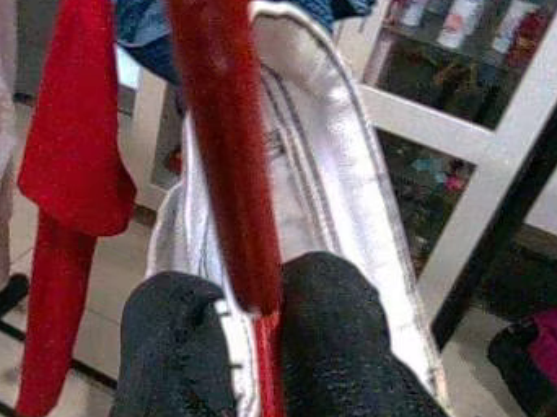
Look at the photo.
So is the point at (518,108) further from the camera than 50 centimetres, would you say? Yes.
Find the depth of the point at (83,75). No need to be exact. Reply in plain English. About 57 centimetres from the camera.
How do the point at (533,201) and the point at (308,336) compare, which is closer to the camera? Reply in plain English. The point at (308,336), I think.
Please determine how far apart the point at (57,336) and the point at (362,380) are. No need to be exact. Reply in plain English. Approximately 75 centimetres.
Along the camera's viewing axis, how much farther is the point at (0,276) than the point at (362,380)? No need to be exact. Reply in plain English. It's 78 centimetres farther away.
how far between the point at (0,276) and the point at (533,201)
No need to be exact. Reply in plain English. ~65 centimetres
